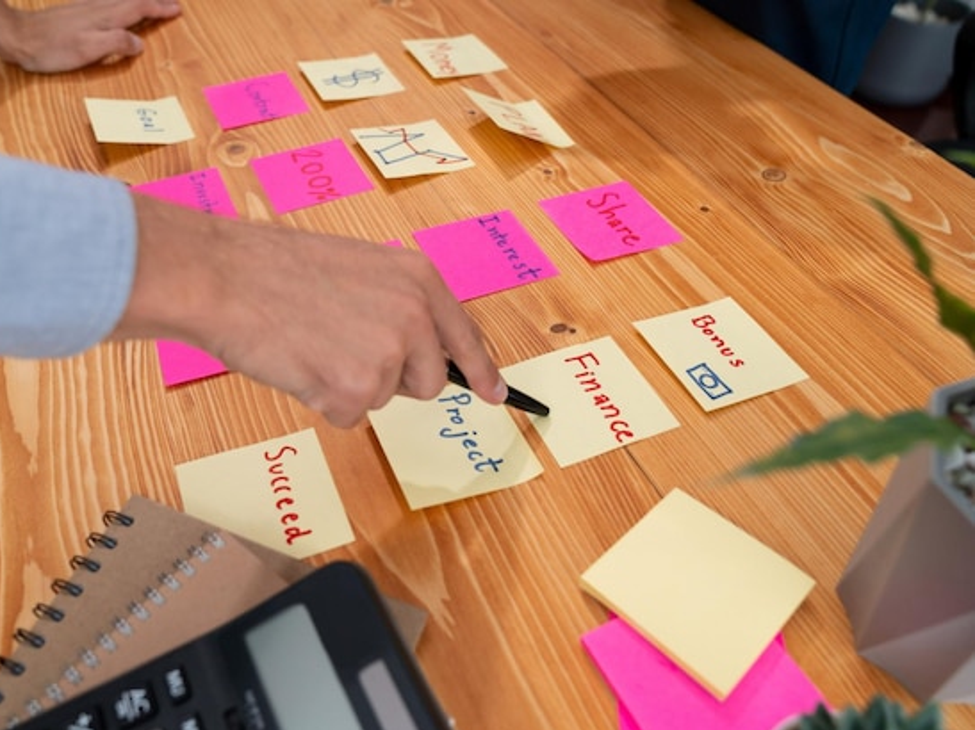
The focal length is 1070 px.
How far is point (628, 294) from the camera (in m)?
0.661
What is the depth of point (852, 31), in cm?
95.3
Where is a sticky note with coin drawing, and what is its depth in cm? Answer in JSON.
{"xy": [721, 353], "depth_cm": 62.2}
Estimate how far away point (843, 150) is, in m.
0.773
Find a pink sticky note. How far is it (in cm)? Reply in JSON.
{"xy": [485, 255], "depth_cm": 68.8}
